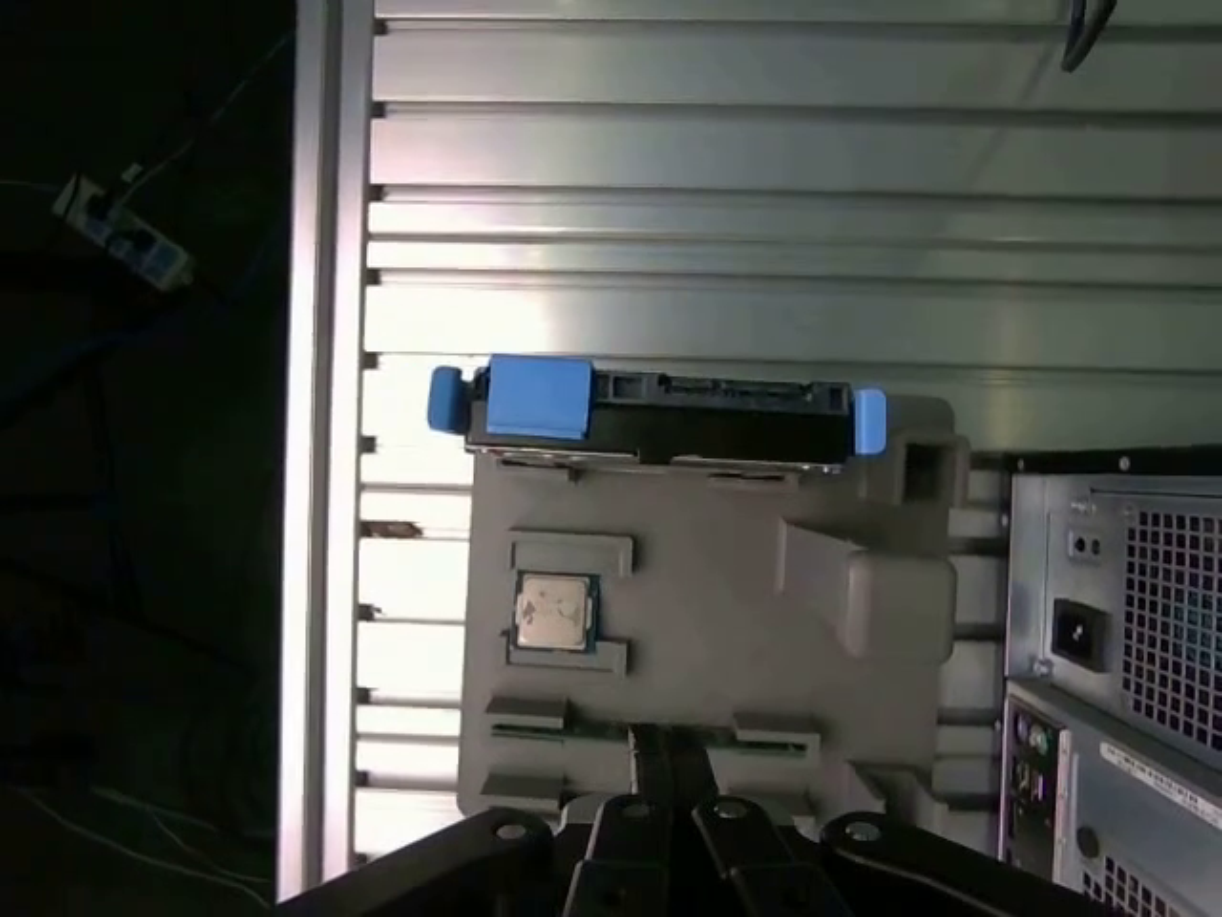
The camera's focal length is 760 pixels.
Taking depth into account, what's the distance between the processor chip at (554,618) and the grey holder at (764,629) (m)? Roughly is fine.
~0.10m.
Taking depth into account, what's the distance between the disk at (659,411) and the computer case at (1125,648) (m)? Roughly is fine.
~0.21m.
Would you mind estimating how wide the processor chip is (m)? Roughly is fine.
~0.04m.
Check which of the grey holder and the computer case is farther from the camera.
The grey holder.
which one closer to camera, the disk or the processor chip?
The disk.
